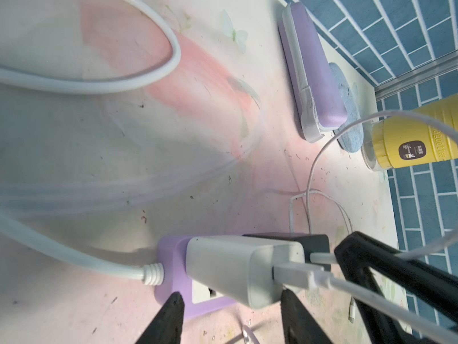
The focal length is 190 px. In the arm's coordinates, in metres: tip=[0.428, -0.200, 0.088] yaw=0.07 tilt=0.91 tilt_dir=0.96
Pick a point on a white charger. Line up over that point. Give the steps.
White charger: at (242, 267)
Going straight down, the gripper lands at: (231, 293)
Error right in the image ≈ -0.001 m
Error up in the image ≈ 0.012 m
Image right, in the arm's axes = (cos(yaw), sin(yaw)) = (cos(0.07), sin(0.07)) = (0.998, 0.070)
Image up, in the arm's axes = (-sin(yaw), cos(yaw)) = (-0.070, 0.998)
Move = error right × image right + error up × image up = -0.001 × (0.998, 0.070) + 0.012 × (-0.070, 0.998) = (-0.002, 0.012) m
Target = tip + move = (0.428, -0.200) + (-0.002, 0.012) = (0.426, -0.188) m
Distance to move = √((-0.002)² + 0.012²) = 0.012 m
Lined up to begin with (within 0.02 m)? 0.012 < 0.02, so yes
